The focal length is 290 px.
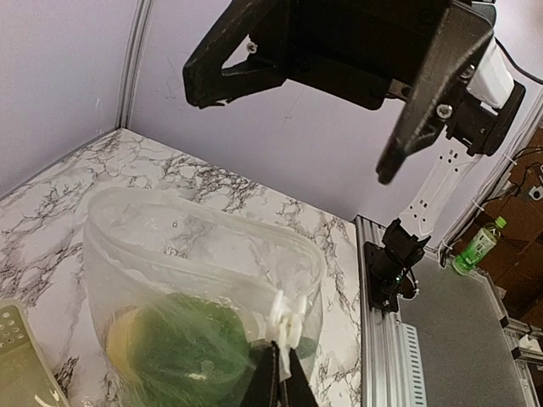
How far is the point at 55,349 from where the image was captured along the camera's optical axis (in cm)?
25.1

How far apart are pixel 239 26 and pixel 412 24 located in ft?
0.234

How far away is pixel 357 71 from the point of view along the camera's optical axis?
0.404 ft

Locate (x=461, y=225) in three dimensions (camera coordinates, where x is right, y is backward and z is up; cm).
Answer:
(53.3, -71.2, -4.8)

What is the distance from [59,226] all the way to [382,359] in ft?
1.949

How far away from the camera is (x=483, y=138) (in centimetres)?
34.4

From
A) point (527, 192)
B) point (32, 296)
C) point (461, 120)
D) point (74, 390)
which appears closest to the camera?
point (74, 390)

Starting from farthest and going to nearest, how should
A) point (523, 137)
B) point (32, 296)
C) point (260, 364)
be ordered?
point (523, 137), point (32, 296), point (260, 364)

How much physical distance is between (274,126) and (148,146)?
329mm

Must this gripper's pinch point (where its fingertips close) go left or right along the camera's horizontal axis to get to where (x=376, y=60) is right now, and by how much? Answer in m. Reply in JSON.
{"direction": "right", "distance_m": 0.046}

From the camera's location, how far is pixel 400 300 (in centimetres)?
55.6

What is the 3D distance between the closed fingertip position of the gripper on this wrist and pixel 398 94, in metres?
0.128

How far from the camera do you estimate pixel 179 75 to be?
2.135 feet

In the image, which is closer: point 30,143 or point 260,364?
point 260,364

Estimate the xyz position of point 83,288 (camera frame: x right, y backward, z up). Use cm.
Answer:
(-27.6, -33.4, -11.3)

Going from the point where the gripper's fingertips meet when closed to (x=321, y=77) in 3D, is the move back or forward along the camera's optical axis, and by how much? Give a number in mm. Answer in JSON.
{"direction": "forward", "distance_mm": 41}

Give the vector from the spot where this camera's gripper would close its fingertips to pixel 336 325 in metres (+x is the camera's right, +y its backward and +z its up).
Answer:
(0.100, -0.360, -0.143)

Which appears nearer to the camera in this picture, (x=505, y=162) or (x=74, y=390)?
(x=74, y=390)

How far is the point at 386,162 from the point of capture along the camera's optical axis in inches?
2.67

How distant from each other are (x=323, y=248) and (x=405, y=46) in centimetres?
53.1

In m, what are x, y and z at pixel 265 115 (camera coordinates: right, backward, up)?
(-0.029, -0.674, 0.228)

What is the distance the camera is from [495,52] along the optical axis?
0.224 meters

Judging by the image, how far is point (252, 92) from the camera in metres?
0.119

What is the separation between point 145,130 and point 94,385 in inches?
26.86

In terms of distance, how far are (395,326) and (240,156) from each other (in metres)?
0.550

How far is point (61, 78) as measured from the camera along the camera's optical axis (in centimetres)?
43.5

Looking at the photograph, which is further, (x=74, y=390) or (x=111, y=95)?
(x=111, y=95)
